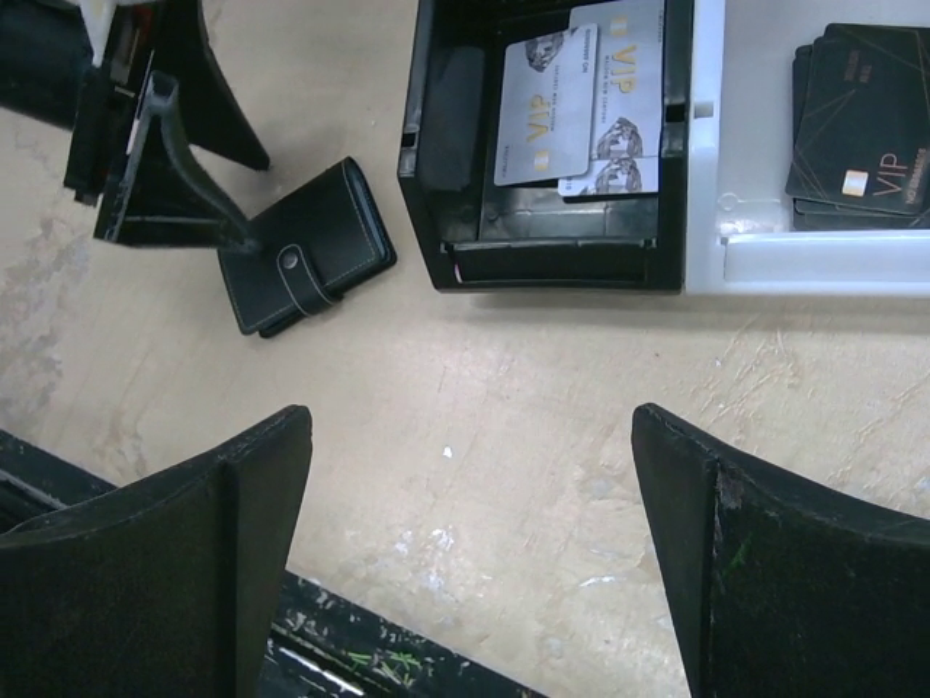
(1) To get the silvery card located at (544, 137) sliding away from the dark card located at (863, 131), which side of it do I hit, right or left, camera view?
Solution: right
(2) A person faces the camera. To push the silvery card located at (544, 137) toward the dark card located at (863, 131), which way should they slide it, their left or right?
Solution: left
(3) If the black card holder located at (324, 239) gets towed away from the middle of the image, which side goes last, left or right?
Solution: right
